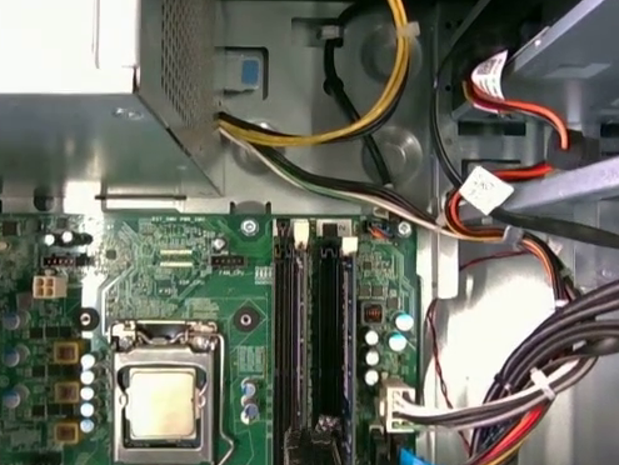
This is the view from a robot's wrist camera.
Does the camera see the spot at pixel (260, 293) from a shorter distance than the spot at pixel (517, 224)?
No
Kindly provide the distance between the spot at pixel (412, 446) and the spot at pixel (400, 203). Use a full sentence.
A straight line from the spot at pixel (412, 446) to the spot at pixel (400, 203) would be 111 mm long.
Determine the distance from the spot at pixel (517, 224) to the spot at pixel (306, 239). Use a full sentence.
The distance of the spot at pixel (517, 224) from the spot at pixel (306, 239) is about 86 mm.
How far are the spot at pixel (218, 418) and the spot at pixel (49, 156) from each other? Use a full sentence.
As the crow flies, the spot at pixel (218, 418) to the spot at pixel (49, 156) is 139 mm.
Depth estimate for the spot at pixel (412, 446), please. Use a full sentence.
The spot at pixel (412, 446) lies at roughly 222 mm from the camera.
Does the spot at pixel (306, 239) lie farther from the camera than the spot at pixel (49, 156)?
Yes
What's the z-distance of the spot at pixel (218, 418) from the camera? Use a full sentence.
Measured from the camera, the spot at pixel (218, 418) is 223 mm away.
